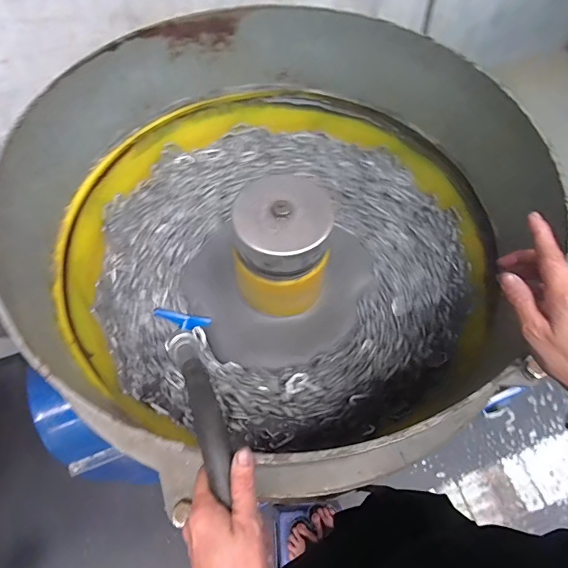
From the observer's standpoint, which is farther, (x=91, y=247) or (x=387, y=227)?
(x=387, y=227)

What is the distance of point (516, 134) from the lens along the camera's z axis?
21.55 inches

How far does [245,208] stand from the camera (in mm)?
574

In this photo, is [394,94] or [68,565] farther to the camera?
[68,565]

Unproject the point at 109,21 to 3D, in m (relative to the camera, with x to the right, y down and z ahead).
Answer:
(-0.562, -0.841, 1.242)

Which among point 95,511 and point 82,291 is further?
point 95,511

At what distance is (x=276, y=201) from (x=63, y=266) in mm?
351

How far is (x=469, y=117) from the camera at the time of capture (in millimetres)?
619

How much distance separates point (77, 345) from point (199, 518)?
36.1 centimetres

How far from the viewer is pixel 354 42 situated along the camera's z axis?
26.54 inches

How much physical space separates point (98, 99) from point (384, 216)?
552 mm

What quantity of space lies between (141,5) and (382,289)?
1.221m

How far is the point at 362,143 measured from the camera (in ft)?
2.739

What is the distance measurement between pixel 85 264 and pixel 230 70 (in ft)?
1.490

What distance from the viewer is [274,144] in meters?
0.846

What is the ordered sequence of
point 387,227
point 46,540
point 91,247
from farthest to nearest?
point 46,540
point 387,227
point 91,247

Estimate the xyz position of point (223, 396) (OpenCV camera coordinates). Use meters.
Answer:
(-0.096, 0.178, 0.597)

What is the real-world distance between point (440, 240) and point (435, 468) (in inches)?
44.20

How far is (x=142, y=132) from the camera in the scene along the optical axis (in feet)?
2.410

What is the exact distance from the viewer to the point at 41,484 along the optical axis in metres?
1.477

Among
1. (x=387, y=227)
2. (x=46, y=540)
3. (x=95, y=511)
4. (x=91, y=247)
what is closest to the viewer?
(x=91, y=247)

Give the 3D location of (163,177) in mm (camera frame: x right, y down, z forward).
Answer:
(-248, -218, 784)

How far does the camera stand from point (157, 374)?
23.76 inches
